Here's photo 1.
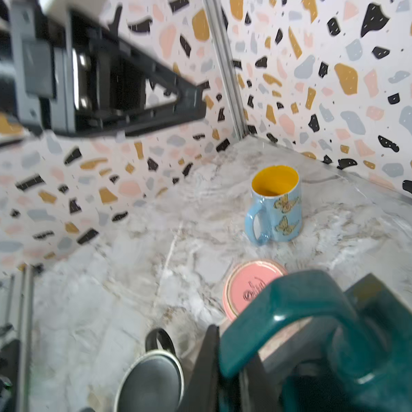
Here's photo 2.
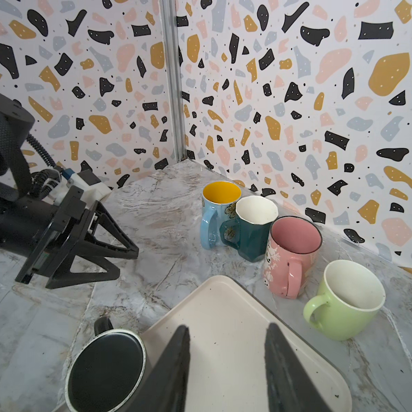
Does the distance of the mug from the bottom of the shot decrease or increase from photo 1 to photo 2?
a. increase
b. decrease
b. decrease
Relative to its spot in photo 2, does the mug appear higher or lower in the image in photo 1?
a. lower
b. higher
b. higher
